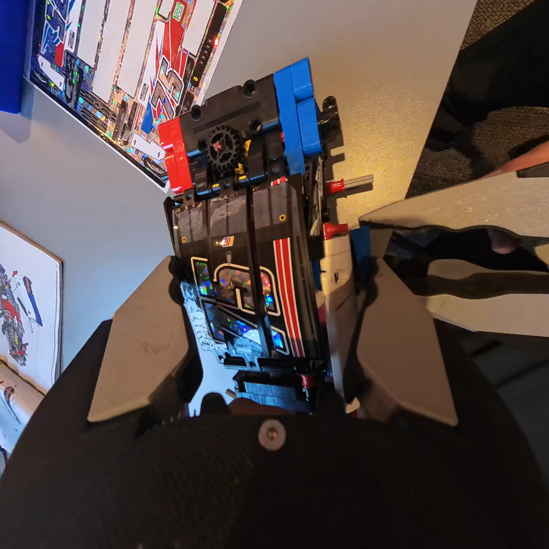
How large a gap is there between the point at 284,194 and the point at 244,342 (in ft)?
0.253

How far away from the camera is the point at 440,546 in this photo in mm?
37

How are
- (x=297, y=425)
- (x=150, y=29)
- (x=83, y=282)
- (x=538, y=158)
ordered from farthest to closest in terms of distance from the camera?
(x=83, y=282) → (x=150, y=29) → (x=538, y=158) → (x=297, y=425)

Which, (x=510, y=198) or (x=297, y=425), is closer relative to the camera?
(x=297, y=425)

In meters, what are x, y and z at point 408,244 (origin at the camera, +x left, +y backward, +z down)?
(-0.125, -0.214, -0.028)

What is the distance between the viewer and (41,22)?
0.672 feet

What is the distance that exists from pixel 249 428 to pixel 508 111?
93.1 cm

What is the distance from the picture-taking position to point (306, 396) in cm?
11.9

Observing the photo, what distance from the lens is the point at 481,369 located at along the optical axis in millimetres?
233

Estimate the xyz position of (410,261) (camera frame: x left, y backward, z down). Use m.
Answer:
(-0.096, -0.163, -0.009)

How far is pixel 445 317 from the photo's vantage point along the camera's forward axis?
12.2 centimetres

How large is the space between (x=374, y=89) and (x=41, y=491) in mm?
199

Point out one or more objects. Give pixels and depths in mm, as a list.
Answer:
- lego car (252, 261): 104 mm
- holographic sticker sheet (119, 74): 189 mm
- counter (371, 74): 130 mm

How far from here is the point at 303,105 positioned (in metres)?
0.100

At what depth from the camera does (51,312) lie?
0.303m

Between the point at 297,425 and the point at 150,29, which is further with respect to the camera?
the point at 150,29

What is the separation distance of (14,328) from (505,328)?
55.6 centimetres

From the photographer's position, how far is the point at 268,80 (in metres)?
0.102
